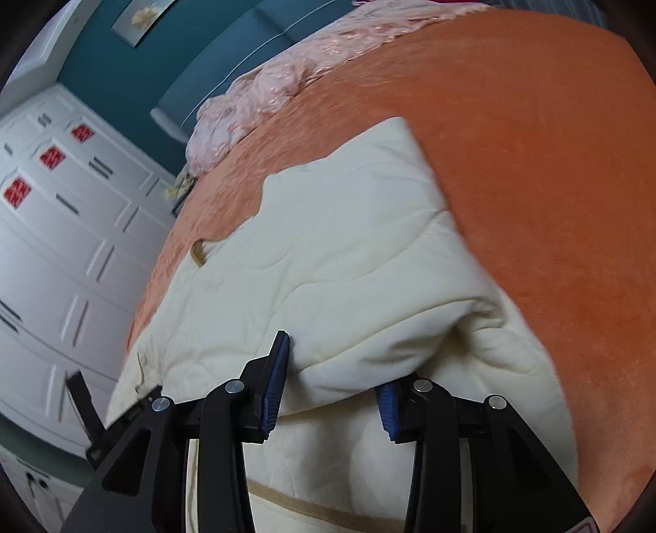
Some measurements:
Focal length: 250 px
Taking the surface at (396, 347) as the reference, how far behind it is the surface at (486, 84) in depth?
10.3 centimeters

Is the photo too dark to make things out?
No, the lighting is bright enough to see things clearly.

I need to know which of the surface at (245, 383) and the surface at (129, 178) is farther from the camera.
The surface at (129, 178)

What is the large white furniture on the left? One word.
Wardrobe

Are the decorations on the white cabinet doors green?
No, the decorations on the white cabinet doors are red.

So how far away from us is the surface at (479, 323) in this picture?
8.9 centimeters

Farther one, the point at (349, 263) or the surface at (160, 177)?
The surface at (160, 177)

